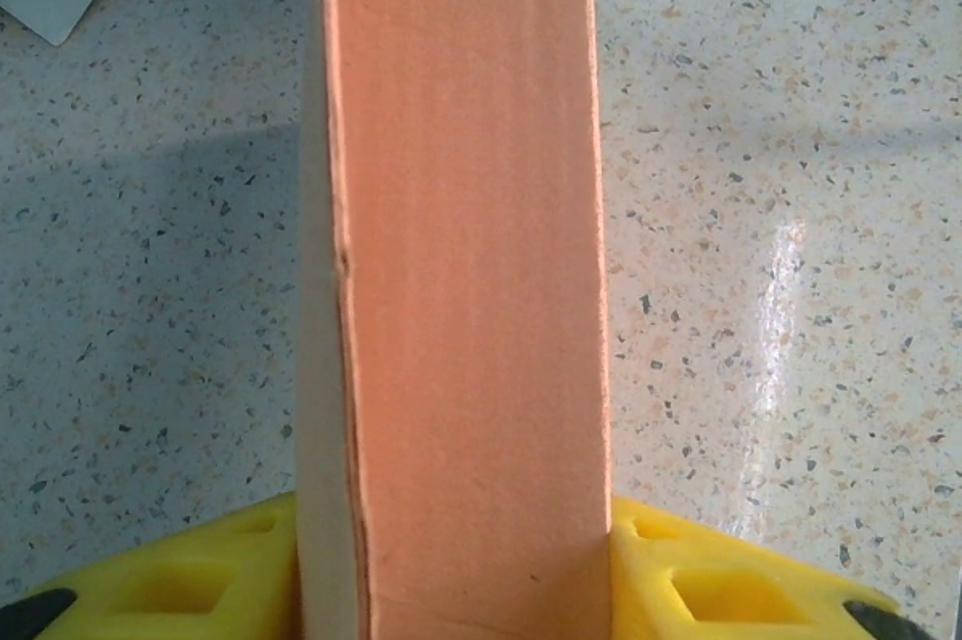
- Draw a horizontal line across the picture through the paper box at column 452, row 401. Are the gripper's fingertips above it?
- no
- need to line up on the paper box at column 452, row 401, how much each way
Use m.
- 0.000 m left / 0.030 m up
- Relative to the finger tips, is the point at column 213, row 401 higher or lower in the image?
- higher
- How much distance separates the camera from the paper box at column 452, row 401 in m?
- 0.072 m
